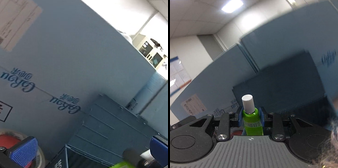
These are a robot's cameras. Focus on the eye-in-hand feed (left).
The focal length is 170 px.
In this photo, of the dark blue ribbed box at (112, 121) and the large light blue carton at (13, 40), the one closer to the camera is the large light blue carton.
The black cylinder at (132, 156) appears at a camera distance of 7.5 in.
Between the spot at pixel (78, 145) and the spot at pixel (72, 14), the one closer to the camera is the spot at pixel (72, 14).
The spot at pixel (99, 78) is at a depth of 10.7 in.
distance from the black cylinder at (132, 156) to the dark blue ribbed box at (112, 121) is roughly 3.6 in
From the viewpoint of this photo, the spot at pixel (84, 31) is 9.1 in away.
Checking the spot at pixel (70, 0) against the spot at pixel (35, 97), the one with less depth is the spot at pixel (70, 0).
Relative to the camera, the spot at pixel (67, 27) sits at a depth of 8.8 in.
